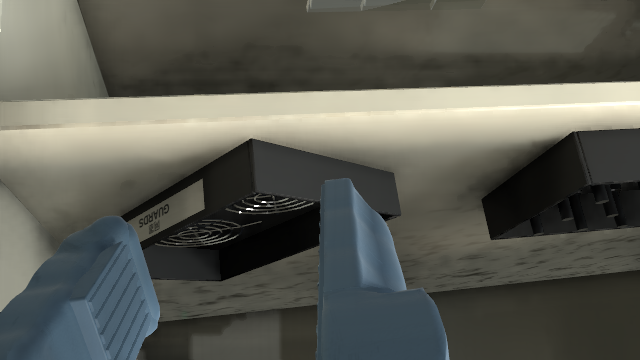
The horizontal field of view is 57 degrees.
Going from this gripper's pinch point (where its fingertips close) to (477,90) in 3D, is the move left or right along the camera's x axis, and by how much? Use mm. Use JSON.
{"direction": "right", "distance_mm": 82}

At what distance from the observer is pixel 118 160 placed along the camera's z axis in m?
0.32

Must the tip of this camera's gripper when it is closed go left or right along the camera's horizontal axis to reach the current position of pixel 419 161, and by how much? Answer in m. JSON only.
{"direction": "right", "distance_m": 0.061}

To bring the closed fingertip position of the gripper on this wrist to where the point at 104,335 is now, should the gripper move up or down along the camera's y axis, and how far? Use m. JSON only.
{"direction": "down", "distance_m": 0.023}

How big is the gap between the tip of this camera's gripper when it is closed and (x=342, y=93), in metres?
0.13

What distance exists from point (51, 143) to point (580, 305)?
0.98m

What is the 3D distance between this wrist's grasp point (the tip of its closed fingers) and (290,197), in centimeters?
12.5

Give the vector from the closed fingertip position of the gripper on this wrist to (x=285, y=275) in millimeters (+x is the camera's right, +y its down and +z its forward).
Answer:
(-42, 93, 490)

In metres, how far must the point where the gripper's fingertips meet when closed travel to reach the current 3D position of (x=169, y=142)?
0.14

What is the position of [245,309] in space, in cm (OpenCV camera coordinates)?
(-11.3, 19.7, 90.0)

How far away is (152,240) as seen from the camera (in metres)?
0.37

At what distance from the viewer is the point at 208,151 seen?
1.047ft

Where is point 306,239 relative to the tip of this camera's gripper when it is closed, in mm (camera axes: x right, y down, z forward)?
(-13, 27, 245)

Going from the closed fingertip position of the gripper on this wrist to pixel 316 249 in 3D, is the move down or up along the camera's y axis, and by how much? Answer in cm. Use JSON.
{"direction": "down", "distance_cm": 5.1}

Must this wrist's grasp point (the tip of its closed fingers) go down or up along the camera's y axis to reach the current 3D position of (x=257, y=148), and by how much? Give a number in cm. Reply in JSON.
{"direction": "up", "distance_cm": 3.3}

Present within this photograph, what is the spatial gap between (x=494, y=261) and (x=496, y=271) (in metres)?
0.10

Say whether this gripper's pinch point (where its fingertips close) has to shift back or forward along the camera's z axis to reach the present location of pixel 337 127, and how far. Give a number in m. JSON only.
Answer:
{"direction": "forward", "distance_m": 0.119}

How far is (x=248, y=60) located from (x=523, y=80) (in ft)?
1.39

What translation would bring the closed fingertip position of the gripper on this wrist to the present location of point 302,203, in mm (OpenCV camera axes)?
(-15, 0, 227)

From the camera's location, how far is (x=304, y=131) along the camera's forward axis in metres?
0.31
